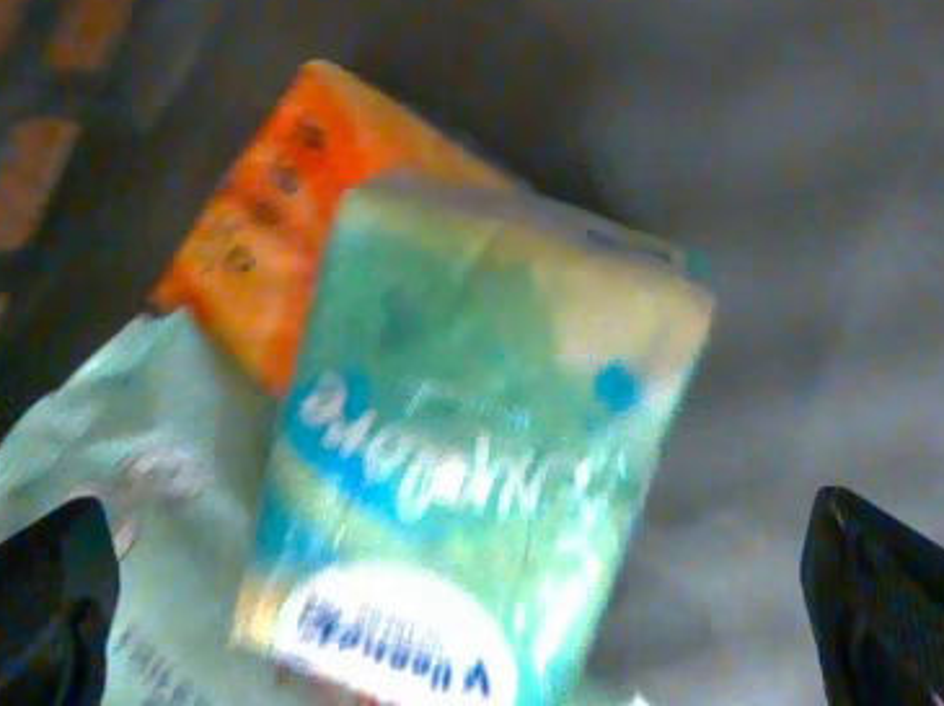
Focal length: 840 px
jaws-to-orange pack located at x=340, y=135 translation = left by 1.9 centimetres, up by 2.9 centimetres, forward by 5.6 centimetres
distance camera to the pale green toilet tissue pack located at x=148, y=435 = 13.8 centimetres
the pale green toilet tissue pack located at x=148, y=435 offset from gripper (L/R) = left by 5.1 centimetres
